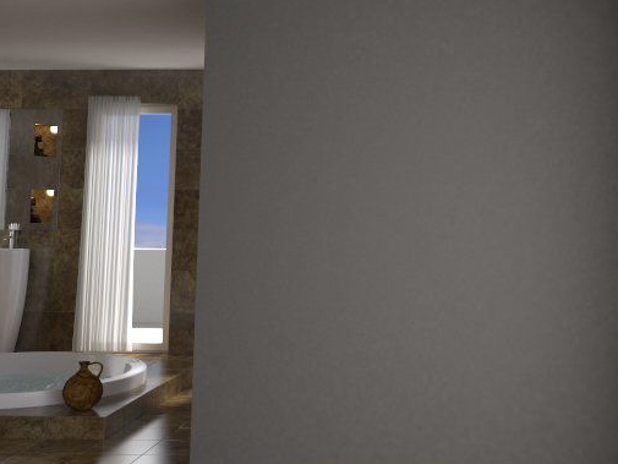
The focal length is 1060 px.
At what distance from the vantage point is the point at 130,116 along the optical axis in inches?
383

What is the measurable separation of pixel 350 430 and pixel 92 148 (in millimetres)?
5018

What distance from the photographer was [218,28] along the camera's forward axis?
5688 mm

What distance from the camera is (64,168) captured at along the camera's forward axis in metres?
9.87

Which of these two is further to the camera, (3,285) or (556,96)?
(3,285)

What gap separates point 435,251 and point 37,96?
5.52m

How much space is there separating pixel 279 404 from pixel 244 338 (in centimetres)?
38

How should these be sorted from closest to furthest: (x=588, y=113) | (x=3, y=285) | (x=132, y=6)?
(x=588, y=113) < (x=132, y=6) < (x=3, y=285)

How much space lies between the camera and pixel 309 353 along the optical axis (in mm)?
5659

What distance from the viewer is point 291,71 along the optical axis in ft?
18.5

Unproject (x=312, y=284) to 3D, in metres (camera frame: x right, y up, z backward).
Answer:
(0.03, -0.26, -5.65)

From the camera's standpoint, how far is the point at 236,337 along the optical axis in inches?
225

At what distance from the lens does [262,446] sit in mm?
5711

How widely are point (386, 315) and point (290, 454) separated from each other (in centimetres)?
84

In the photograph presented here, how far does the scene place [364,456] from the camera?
5627 millimetres

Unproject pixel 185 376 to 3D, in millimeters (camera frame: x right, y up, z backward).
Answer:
(-870, -1006, -8103)

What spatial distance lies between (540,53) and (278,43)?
1.40m

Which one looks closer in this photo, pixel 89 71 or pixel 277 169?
pixel 277 169

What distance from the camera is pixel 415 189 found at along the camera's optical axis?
5.54 metres

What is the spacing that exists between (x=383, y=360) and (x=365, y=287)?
14.9 inches

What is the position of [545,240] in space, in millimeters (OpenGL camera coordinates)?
(1211, -50, -5437)

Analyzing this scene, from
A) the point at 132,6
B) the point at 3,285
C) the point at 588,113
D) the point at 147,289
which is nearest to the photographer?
the point at 588,113
